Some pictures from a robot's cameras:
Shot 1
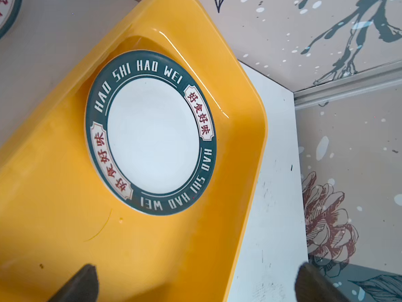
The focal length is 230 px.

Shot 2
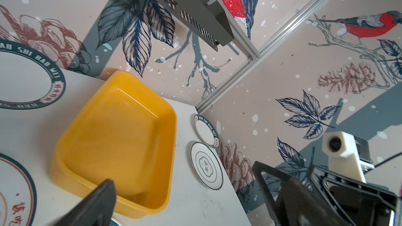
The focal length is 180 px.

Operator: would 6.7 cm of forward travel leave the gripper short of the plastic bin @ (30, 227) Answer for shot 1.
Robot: Yes
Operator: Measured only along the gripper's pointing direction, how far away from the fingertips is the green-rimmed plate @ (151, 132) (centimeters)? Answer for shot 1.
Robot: 19.5 cm from the fingertips.
